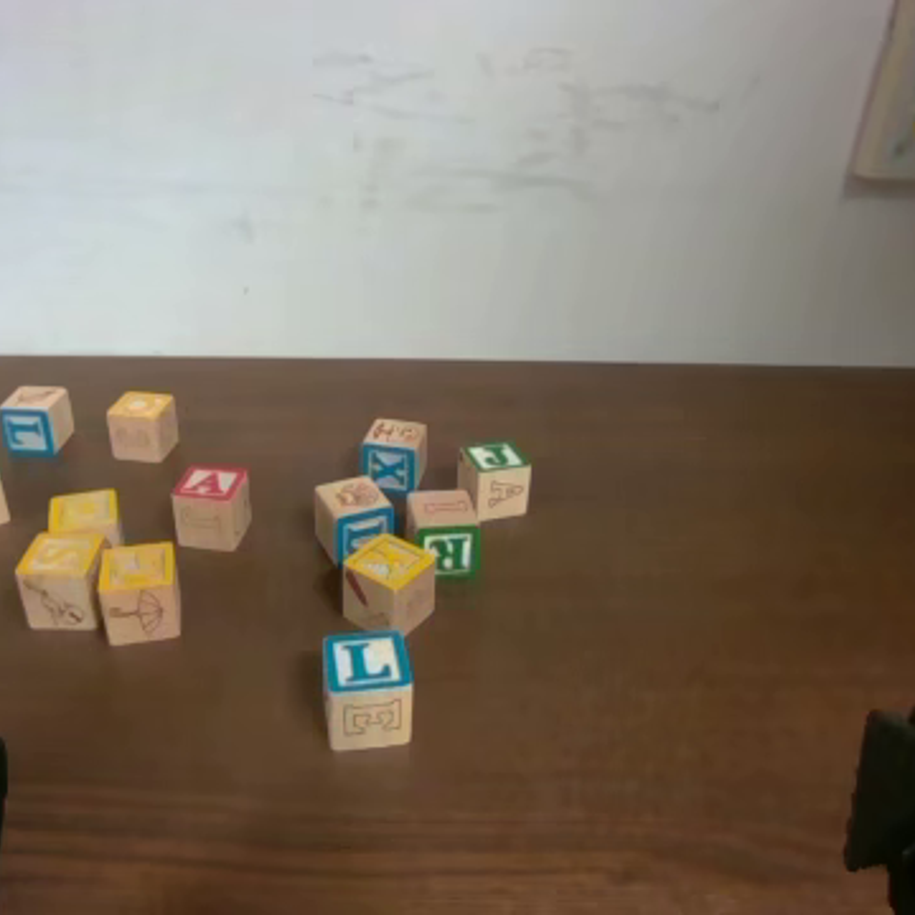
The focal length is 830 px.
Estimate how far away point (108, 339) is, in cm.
62.5
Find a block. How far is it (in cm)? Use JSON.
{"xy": [369, 662], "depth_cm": 30.4}
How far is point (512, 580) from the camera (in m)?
0.398
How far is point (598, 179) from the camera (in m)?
0.571
